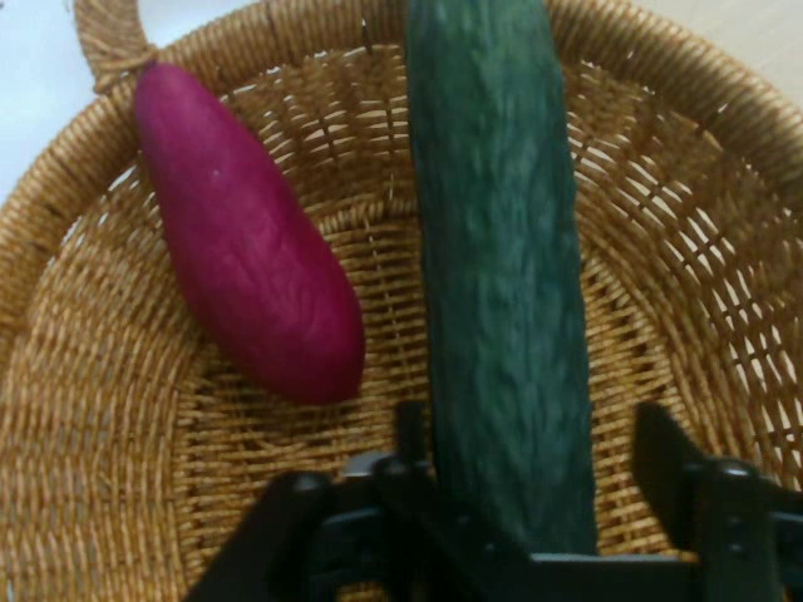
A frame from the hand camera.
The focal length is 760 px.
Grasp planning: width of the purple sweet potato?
4.3 cm

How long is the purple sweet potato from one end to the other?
11.3 cm

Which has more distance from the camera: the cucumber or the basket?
the basket

